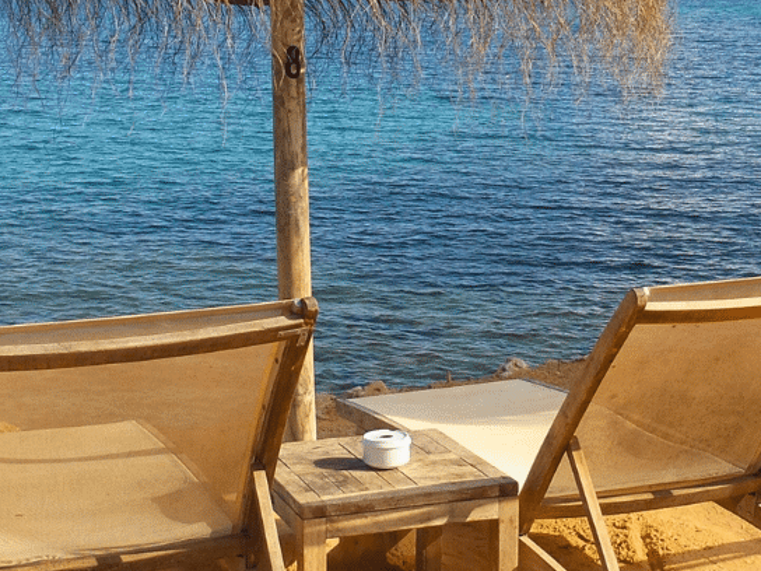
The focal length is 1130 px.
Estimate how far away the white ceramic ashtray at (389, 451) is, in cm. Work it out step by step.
Edge pixels: (362, 449), (410, 449)
Physical size: about 13.7 cm
Size in the image = 410 - 362 = 48 px
Depth = focal length * physical size / size in the image = 1130 * 13.7 / 48 = 322.5 cm
